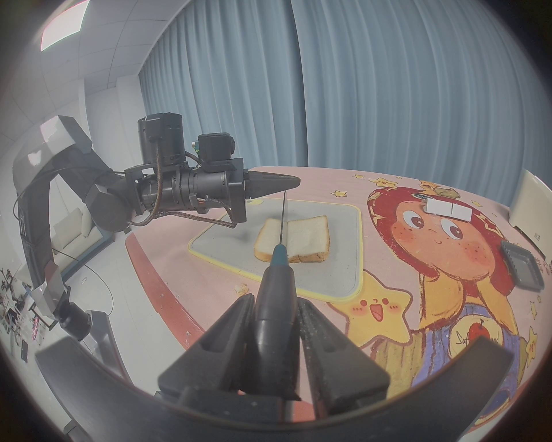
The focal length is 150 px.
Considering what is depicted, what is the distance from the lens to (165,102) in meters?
1.460

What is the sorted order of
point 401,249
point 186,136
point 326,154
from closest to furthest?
point 401,249, point 326,154, point 186,136

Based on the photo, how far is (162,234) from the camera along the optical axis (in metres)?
0.272

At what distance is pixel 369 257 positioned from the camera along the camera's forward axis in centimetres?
16.4

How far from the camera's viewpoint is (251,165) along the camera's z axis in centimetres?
135.9

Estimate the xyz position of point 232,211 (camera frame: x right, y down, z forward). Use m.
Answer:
(-0.047, -0.011, 0.157)

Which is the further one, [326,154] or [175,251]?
[326,154]

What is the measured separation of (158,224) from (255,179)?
306 mm

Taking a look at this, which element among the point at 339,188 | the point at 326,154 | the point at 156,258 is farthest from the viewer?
the point at 326,154

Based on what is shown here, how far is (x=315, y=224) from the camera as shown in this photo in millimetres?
212

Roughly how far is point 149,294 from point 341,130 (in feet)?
3.538

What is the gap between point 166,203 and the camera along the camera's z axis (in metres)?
0.156

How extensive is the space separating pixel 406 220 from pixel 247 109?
4.323 ft

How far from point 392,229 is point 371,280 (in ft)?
0.369

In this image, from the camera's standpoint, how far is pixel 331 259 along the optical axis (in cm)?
16.8

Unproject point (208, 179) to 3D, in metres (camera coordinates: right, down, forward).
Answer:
(-0.077, -0.047, 0.158)

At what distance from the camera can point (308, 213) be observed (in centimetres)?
26.3

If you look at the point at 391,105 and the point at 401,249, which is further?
the point at 391,105

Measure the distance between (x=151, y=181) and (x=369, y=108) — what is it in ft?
3.442

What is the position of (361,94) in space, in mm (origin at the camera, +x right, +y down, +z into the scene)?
(506, -750, 641)

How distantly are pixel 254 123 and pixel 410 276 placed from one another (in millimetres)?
1318

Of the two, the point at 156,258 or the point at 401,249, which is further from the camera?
the point at 156,258

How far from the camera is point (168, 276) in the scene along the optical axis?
0.568 ft
